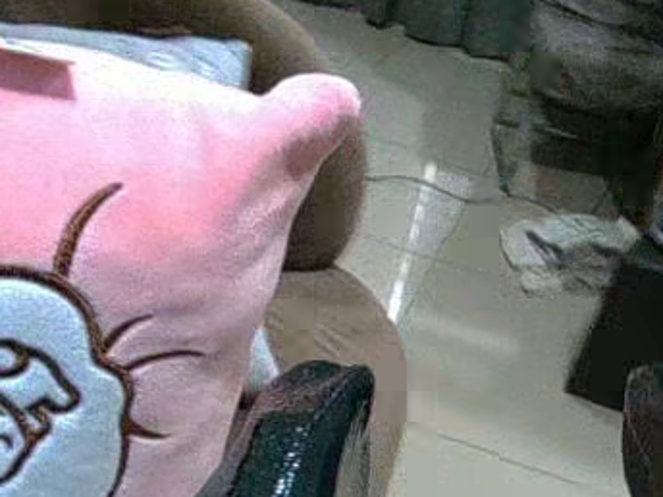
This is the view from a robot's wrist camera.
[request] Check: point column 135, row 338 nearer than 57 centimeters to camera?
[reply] Yes
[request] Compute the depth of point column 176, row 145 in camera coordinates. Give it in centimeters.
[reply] Approx. 25.1 centimeters
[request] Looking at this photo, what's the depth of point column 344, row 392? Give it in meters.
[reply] Approx. 0.086 meters
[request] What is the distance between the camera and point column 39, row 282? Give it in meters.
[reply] Approx. 0.229 meters
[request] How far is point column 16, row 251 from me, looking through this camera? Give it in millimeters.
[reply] Approx. 228 millimeters
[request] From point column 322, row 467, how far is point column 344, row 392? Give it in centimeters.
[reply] Approx. 1.6 centimeters
